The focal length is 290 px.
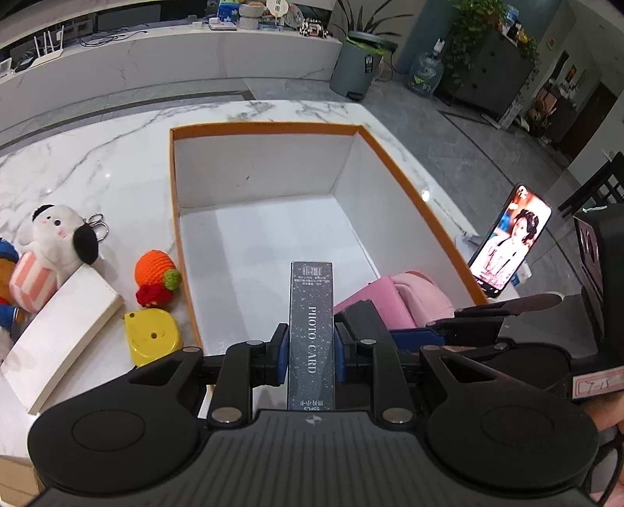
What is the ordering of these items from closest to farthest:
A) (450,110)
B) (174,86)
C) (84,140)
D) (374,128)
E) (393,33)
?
(84,140) → (374,128) → (174,86) → (393,33) → (450,110)

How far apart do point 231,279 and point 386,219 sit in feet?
0.565

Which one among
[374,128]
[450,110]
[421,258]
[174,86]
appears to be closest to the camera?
[421,258]

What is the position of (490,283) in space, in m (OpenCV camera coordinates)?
(0.231, 0.028, 0.326)

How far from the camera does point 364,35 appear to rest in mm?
1233

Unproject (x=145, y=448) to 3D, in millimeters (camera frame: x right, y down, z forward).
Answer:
(-35, 39, 43)

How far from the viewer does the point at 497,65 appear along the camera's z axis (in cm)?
179.8

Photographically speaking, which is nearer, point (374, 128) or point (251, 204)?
point (251, 204)

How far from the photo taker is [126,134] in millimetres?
361

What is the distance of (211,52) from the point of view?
116.2 centimetres

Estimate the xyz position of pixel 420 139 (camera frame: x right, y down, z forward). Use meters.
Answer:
(0.622, -0.716, 1.493)

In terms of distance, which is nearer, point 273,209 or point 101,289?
point 101,289

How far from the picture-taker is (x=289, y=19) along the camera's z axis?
1243 millimetres

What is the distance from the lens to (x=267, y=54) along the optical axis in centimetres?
129.3

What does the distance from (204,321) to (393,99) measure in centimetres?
206.1

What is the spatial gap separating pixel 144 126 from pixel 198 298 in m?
0.338

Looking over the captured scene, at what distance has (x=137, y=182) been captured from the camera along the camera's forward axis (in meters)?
0.316

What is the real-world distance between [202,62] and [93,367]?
1.591 m

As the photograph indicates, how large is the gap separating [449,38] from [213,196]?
259.5 centimetres

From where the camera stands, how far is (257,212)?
330 millimetres

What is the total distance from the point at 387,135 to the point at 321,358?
0.558 meters

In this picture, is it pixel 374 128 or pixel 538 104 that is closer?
pixel 374 128

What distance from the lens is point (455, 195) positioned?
126.1 cm
